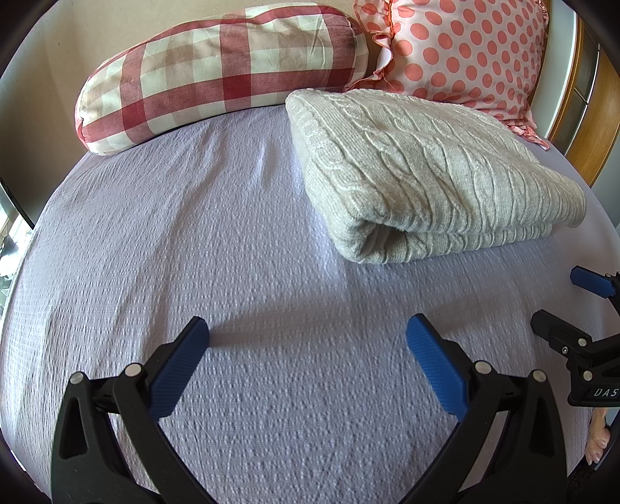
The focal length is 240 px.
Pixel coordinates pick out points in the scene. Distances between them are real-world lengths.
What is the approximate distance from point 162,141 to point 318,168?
0.230 meters

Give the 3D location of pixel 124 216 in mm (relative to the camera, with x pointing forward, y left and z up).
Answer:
(154, 157, 31)

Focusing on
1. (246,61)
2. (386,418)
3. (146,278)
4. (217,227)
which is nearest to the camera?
(386,418)

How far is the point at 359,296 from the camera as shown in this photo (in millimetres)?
121

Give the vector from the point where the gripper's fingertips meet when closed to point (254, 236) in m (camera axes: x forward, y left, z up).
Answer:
(0.012, 0.034, 0.045)

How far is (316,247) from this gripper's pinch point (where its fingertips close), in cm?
3.9

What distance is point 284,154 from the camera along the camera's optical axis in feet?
0.635

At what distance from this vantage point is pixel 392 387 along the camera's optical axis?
0.306ft

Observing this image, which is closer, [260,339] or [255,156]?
[260,339]

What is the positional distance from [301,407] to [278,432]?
0.052 feet

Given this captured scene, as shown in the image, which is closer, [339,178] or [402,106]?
[339,178]

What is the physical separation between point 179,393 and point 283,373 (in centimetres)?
4.8

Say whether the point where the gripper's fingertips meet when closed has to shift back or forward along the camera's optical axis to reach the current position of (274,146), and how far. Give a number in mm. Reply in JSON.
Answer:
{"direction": "forward", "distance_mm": 72}

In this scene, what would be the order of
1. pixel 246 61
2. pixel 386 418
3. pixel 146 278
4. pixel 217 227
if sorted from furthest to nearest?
pixel 246 61 > pixel 217 227 > pixel 146 278 > pixel 386 418

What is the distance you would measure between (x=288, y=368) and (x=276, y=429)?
30 mm

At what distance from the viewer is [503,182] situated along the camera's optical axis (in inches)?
3.80

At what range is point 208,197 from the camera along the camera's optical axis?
0.537ft

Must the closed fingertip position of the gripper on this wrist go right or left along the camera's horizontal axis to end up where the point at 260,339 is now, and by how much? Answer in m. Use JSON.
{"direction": "left", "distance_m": 0.023}

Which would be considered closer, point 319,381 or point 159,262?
point 319,381

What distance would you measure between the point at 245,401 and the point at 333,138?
5.35 inches

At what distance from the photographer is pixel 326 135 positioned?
11.6 centimetres

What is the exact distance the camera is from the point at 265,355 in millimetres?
103

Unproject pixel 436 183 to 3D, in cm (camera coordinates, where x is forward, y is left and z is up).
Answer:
(10.3, -6.3, 3.5)

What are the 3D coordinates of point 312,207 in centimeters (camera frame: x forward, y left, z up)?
(15.7, -0.1, 3.0)

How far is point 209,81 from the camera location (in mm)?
195

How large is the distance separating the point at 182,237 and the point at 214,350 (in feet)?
0.260

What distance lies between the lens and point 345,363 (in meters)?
0.101
